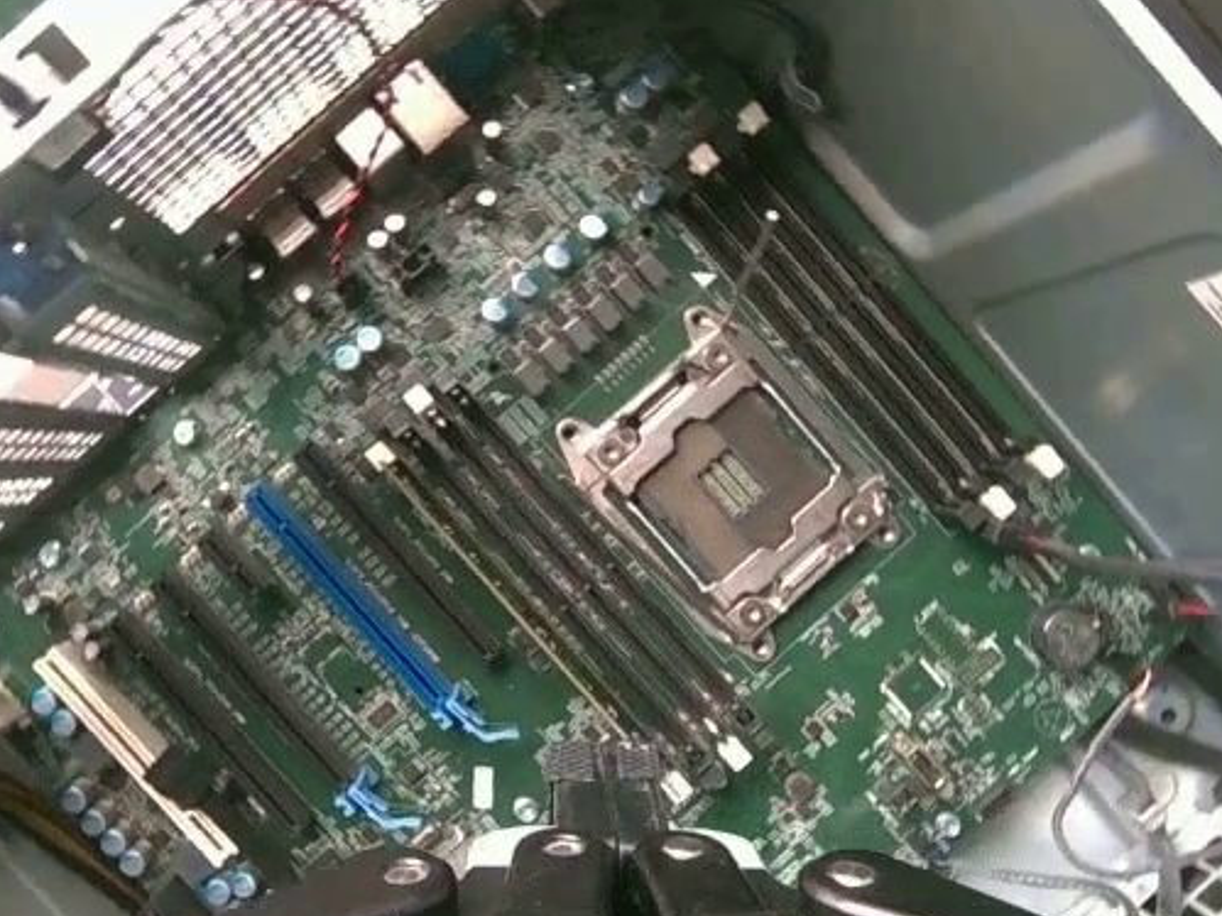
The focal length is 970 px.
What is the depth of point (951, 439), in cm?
31.8
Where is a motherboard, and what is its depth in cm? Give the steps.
Location: (593, 444)
Endpoints: (214, 907), (899, 263)
Size in pixels = √((899 - 214)² + (907 - 263)²) = 940 px
Actual size ≈ 30.5 cm
Depth = focal length × actual size / size in pixels = 970 × 30.5 / 940 = 31.5 cm
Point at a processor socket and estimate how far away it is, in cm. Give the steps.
Location: (723, 471)
Endpoints: (644, 387), (822, 579)
Size in pixels = √((822 - 644)² + (579 - 387)²) = 262 px
Actual size ≈ 8.5 cm
Depth = focal length × actual size / size in pixels = 970 × 8.5 / 262 = 31.5 cm
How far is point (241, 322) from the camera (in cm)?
31.1
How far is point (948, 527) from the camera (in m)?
0.319
